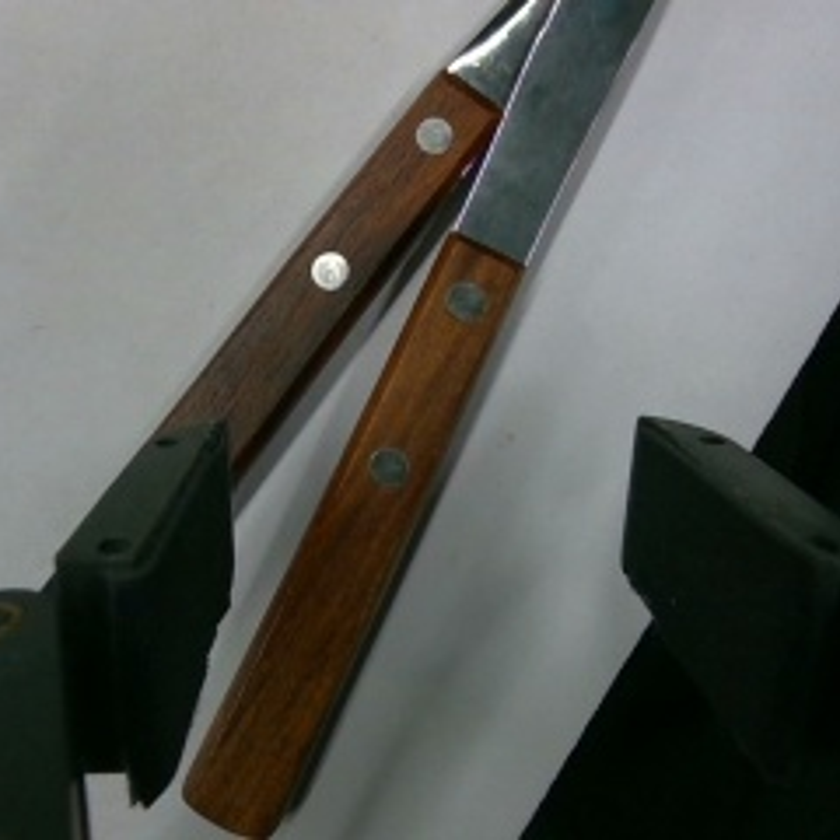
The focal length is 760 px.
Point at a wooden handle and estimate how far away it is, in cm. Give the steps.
Position in the image: (323, 617)
Edges: (315, 519), (400, 560)
Apparent size = √((400 − 315)² + (560 − 519)²) = 94 px
Physical size ≈ 1.5 cm
Distance from the camera = focal length × physical size ÷ apparent size = 760 × 1.5 ÷ 94 = 12.1 cm
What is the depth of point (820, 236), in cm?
12.7
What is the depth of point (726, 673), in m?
0.077
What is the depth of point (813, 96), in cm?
12.7
